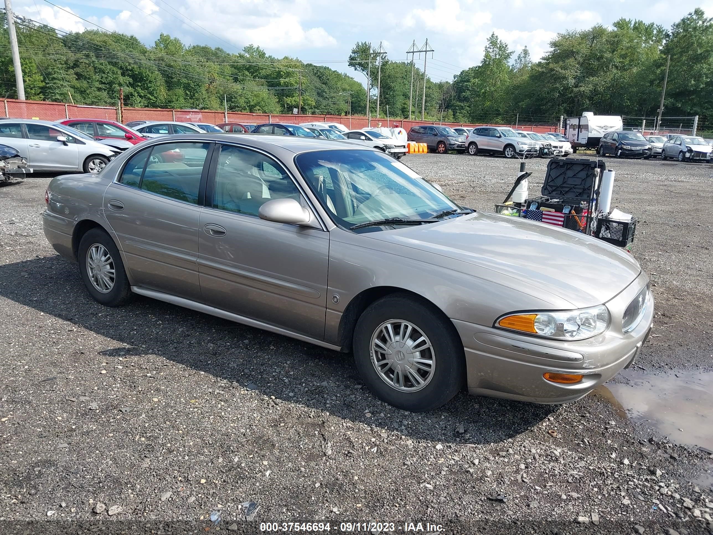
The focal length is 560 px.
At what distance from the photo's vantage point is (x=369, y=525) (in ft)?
8.28

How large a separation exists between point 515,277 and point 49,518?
260cm

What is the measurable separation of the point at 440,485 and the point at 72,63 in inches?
2936

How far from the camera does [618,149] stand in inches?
1341

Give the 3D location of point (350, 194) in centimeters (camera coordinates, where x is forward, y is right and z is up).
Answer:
(402, -5, 53)

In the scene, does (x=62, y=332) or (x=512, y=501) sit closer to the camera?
(x=512, y=501)

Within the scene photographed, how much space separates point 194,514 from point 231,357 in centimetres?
170

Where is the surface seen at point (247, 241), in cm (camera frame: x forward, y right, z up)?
(397, -78, 18)

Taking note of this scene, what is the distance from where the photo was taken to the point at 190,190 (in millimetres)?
4406

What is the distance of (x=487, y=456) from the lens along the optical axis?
3076mm

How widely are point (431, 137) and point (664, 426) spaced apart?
109 feet

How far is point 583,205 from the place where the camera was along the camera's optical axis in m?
7.67

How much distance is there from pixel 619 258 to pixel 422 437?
1.91m

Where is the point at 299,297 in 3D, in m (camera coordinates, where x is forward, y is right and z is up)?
(3.79, -0.39, -0.21)

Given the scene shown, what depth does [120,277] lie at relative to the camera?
4.91 m

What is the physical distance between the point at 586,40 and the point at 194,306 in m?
77.2

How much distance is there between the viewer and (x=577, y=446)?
3.20m

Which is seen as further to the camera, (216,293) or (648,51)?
(648,51)

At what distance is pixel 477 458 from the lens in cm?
305

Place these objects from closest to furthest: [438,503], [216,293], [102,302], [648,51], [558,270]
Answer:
[438,503]
[558,270]
[216,293]
[102,302]
[648,51]

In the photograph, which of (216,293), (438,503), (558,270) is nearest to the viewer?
(438,503)

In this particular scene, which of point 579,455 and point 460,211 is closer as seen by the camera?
point 579,455

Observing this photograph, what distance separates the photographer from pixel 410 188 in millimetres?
4469
